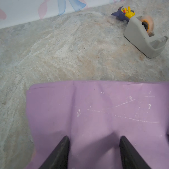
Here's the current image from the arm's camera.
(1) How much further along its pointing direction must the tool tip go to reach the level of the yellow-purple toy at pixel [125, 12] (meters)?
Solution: 0.331 m
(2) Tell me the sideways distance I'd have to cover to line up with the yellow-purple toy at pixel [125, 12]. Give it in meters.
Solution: Right by 0.106 m
